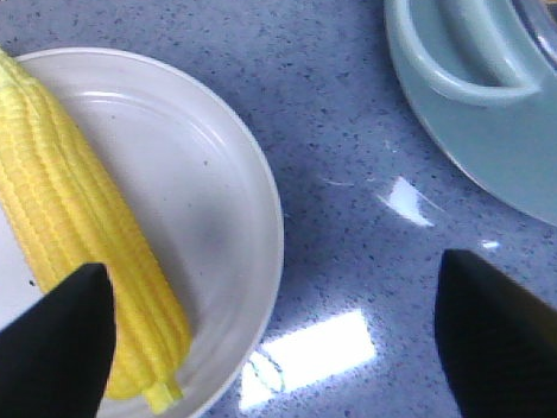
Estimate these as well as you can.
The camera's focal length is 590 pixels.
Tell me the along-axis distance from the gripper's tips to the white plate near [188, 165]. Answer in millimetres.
187mm.
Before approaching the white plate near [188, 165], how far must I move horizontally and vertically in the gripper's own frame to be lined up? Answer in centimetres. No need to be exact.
4cm to the left and 5cm down.
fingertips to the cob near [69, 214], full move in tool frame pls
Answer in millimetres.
89mm to the left, 50mm down and 129mm forward.
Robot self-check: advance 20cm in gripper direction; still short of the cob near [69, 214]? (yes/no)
No.
